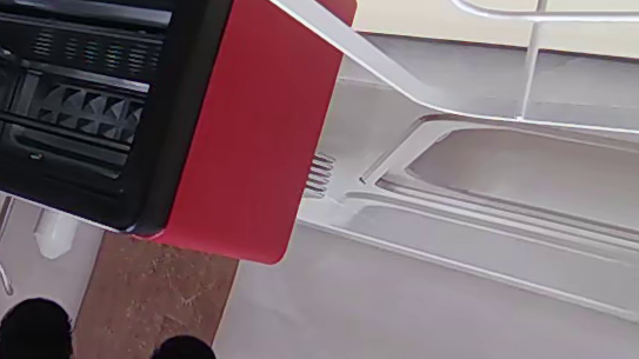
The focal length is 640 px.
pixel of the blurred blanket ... Can't see any blurred blanket
Distance (pixel column 314, row 277, pixel column 319, row 273) (meters) ... 0.005
oven pixel ... column 235, row 77
